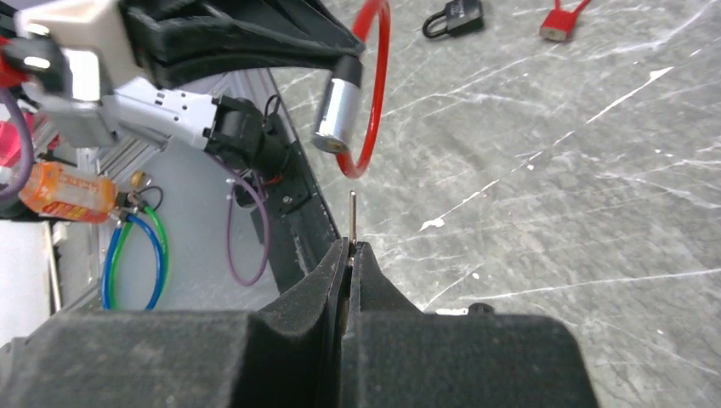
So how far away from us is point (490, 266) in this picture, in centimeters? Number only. 42.0
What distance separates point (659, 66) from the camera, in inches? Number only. 15.8
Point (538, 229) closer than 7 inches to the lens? no
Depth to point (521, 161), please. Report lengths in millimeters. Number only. 439
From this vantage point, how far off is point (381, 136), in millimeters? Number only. 547
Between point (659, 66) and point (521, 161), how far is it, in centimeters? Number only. 17.3
